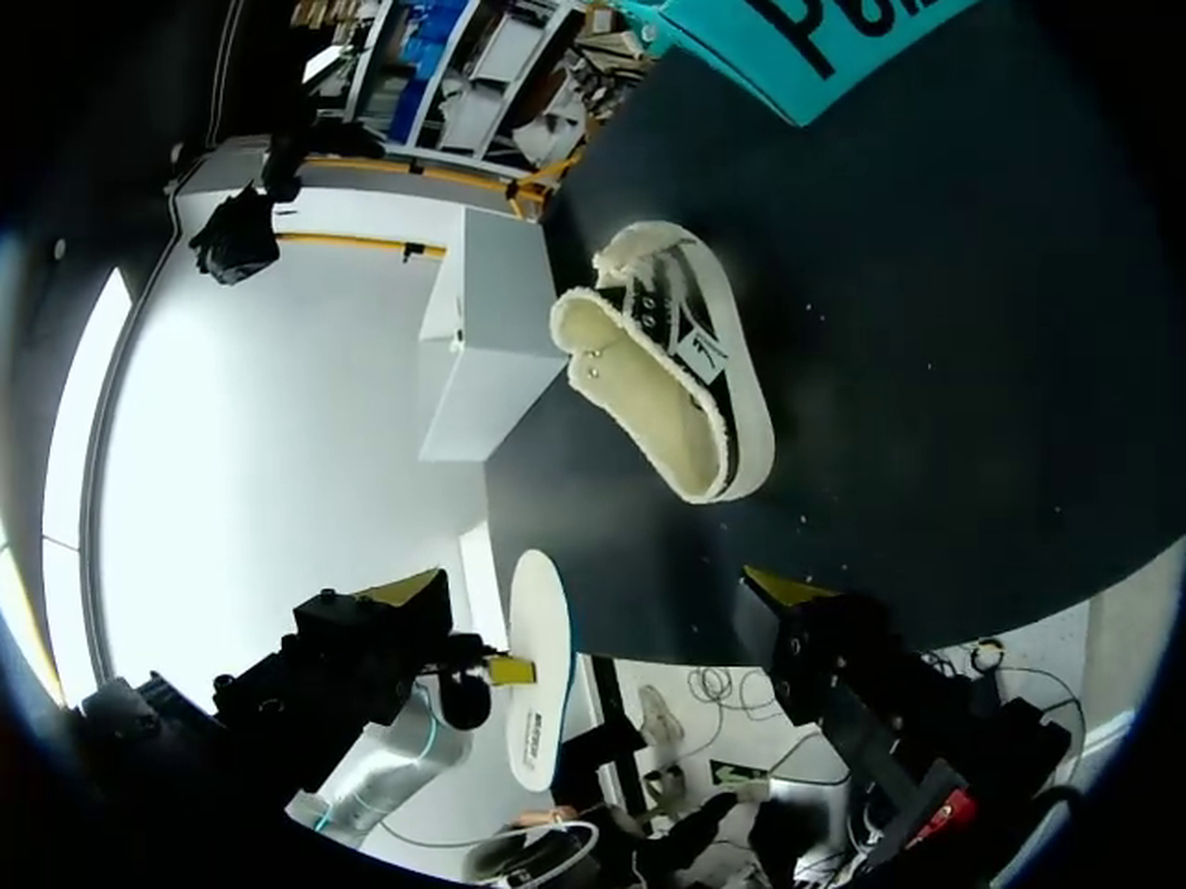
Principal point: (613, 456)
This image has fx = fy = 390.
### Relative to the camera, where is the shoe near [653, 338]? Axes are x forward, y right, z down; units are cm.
(23.5, 3.6, -6.4)

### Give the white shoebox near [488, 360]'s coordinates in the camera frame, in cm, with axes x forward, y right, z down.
(45.7, -13.0, -9.8)

